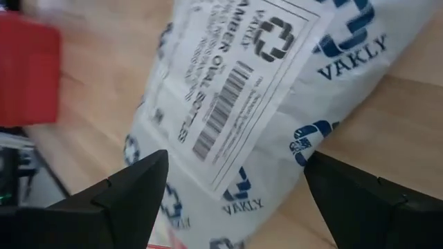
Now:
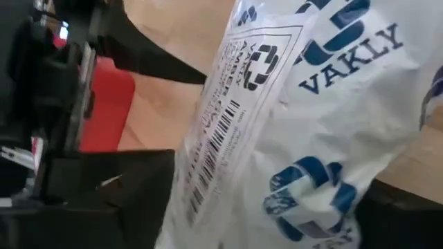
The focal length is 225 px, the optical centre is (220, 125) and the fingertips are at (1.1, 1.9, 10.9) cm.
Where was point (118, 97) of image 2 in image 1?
[44, 47]
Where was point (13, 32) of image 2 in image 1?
out of view
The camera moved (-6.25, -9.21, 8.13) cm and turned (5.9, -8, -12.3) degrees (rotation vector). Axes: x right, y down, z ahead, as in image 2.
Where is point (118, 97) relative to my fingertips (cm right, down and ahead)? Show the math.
In image 1: (44, 47)
Lens distortion: small
With the camera's turn undone = (44, 47) rotated by (-5.9, 8, 12.3) degrees = (110, 49)
Parallax in y = 49 - 97 = -48 px
Pixels from centre = 49 - 125 = -76 px
Depth = (focal length × move down - pixels from centre × move ahead) / parallax = (225 × (-9.21) - (-76) × 8.13) / (-48) = (-2072.25 - (-617.88)) / (-48) = -1454.37 / (-48) = 30.3 cm
Right of the camera = (x - centre x) × depth / focal length = (118 - 220) × 30.3 / 225 = -13.7 cm
Down from the camera = (y - centre y) × depth / focal length = (97 - 125) × 30.3 / 225 = -3.8 cm
Offset = (right, down, depth) - fingertips = (-13.7, -3.8, 30.3) - (1.1, 1.9, 10.9) = (-14.8, -5.7, 19.4) cm
Is that point where the fingertips would close? no
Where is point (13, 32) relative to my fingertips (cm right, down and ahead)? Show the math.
In image 1: out of view, so can't triangulate
Depth by eye ≈ 11.6 cm
Right of the camera = (x - centre x) × depth / focal length = (13 - 220) × 11.6 / 225 = -10.7 cm
Down from the camera = (y - centre y) × depth / focal length = (32 - 125) × 11.6 / 225 = -4.8 cm
Offset = (right, down, depth) - fingertips = (-10.7, -4.8, 11.6) - (1.1, 1.9, 10.9) = (-11.8, -6.7, 0.7) cm
Is that point where the fingertips would close? no
